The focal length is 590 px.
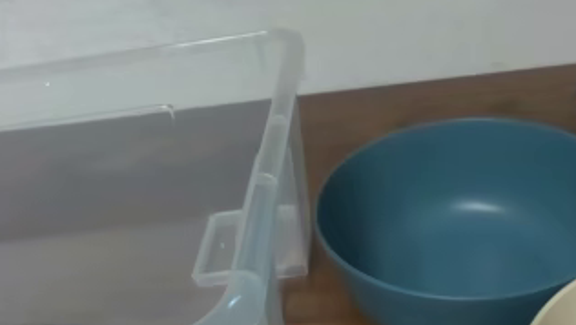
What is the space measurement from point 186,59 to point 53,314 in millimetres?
180

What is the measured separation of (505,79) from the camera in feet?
1.866

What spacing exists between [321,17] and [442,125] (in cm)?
24.0

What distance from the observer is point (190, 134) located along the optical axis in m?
0.403

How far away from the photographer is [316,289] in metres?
0.363

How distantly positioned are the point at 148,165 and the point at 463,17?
33.4cm

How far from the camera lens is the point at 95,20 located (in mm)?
612

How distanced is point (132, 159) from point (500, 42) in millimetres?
371

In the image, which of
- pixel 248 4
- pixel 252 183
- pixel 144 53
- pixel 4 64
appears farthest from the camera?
pixel 4 64

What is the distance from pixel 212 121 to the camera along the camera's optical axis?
0.396 m

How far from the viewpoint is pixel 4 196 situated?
0.450 meters

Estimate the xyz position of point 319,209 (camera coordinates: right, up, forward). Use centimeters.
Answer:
(1.8, -2.6, 32.6)

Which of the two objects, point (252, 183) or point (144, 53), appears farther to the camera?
point (144, 53)

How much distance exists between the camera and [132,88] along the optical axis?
39.6 cm

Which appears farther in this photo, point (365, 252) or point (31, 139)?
point (31, 139)

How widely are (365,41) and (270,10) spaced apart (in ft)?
0.320

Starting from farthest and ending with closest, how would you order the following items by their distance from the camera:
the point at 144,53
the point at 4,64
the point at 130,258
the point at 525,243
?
the point at 4,64, the point at 130,258, the point at 144,53, the point at 525,243

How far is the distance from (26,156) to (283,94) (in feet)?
0.734

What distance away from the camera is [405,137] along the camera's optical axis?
378 mm

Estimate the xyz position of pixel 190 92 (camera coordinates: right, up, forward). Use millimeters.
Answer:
(-61, 45, 389)

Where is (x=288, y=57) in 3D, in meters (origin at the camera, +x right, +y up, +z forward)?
(0.002, 0.060, 0.343)

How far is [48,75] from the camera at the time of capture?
403 mm

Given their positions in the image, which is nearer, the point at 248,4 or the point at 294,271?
the point at 294,271
